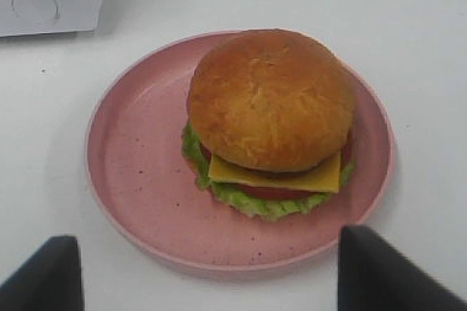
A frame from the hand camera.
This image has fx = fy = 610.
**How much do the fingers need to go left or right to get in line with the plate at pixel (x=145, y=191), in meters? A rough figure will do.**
0.03 left

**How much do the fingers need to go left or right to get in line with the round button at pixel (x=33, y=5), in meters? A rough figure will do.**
0.13 left

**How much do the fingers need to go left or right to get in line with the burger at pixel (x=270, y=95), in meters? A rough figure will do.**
0.04 right

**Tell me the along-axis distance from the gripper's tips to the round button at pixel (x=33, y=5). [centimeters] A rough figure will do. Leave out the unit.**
39

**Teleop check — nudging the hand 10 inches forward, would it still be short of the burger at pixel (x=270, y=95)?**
no

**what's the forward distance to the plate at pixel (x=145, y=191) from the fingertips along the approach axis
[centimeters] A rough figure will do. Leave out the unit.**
27

